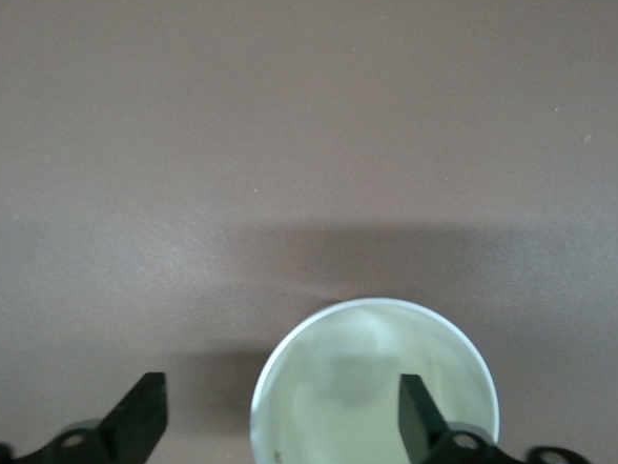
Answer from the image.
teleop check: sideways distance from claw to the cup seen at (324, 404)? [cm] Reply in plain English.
Seen from the wrist camera, the cup seen at (324, 404) is offset from the fingertips by 1.8 centimeters right.
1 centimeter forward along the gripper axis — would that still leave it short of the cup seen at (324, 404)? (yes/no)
Yes
